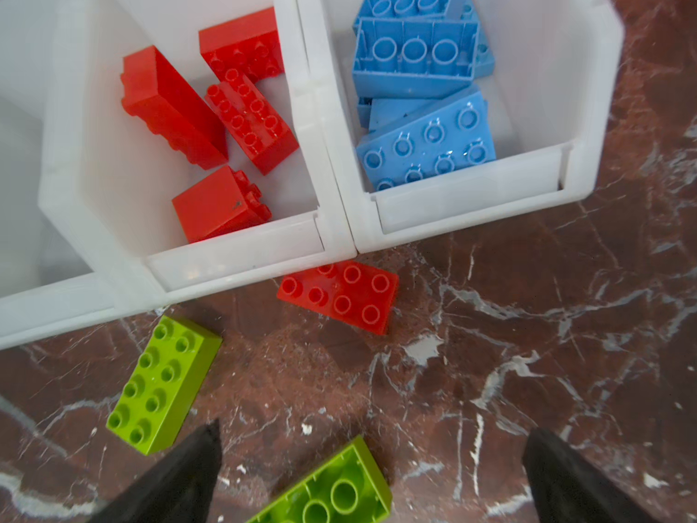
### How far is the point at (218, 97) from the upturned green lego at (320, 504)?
9.2 in.

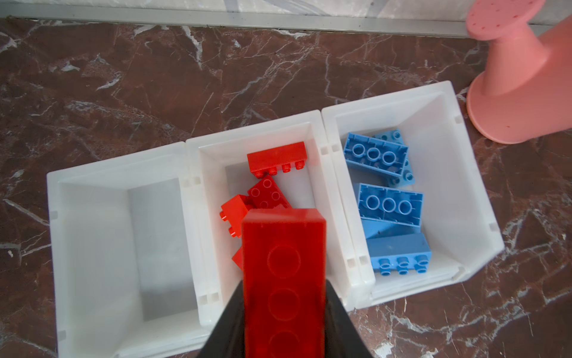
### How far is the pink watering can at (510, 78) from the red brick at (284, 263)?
11.0 in.

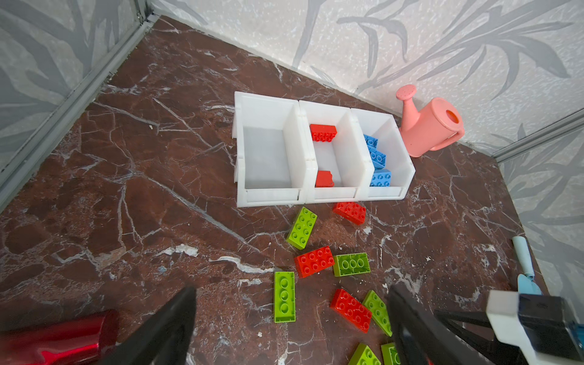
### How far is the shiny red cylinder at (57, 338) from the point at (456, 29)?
32.6 in.

